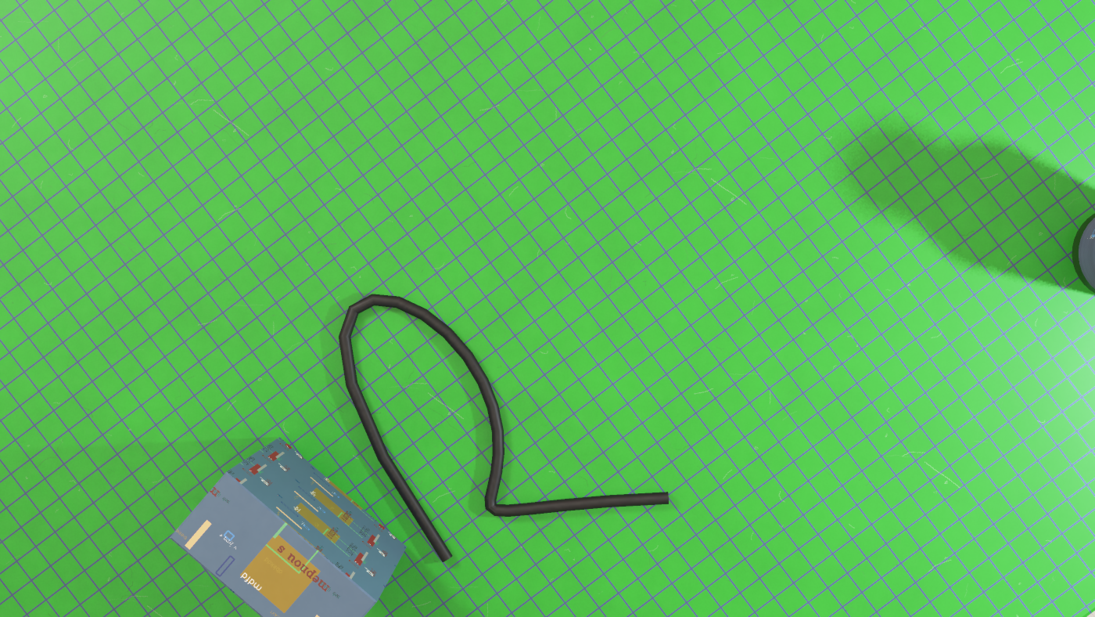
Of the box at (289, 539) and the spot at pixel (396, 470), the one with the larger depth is the spot at pixel (396, 470).
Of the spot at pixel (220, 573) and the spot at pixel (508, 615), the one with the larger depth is the spot at pixel (508, 615).
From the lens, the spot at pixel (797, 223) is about 45.0 inches away.
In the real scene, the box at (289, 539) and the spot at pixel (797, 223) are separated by 13.2 inches, point to point.
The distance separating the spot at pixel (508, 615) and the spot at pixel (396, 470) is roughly 3.8 inches.
